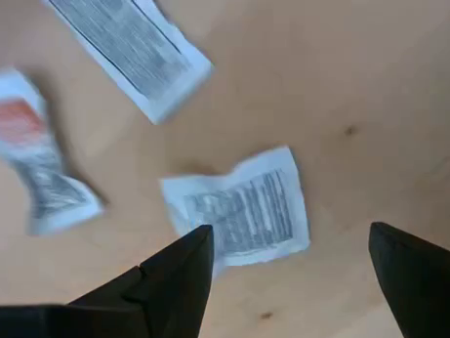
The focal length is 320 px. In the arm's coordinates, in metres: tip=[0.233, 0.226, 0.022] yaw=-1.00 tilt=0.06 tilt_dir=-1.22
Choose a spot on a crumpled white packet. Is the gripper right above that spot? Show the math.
Crumpled white packet: at (239, 207)
Going straight down, the gripper lands at: (281, 203)
Offset right in the image ≈ -0.018 m
Offset up in the image ≈ -0.002 m
Image right, in the arm's axes = (cos(yaw), sin(yaw)) = (cos(-1.00), sin(-1.00)) = (0.540, -0.841)
Image up, in the arm's axes = (-sin(yaw), cos(yaw)) = (0.841, 0.540)
Move = offset right * image right + offset up * image up = -0.018 * (0.540, -0.841) + (-0.002) * (0.841, 0.540) = (-0.011, 0.014) m
Goal = tip + move = (0.233, 0.226) + (-0.011, 0.014) = (0.222, 0.240) m
Length of the move = sqrt((-0.011)^2 + 0.014^2) = 0.018 m
Lined up (within 0.02 m)? 0.018 < 0.02, so yes
